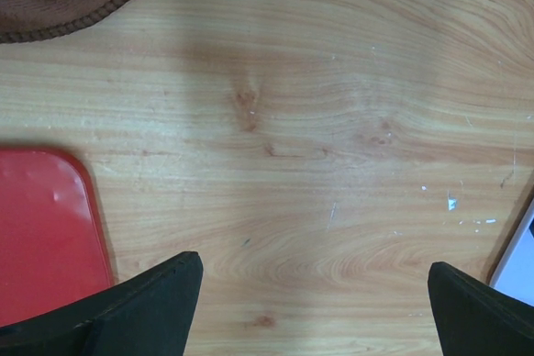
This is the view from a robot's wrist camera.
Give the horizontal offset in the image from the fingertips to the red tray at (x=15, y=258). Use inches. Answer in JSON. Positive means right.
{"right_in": -7.7}
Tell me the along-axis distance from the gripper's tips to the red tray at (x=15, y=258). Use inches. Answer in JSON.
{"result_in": 2.2}
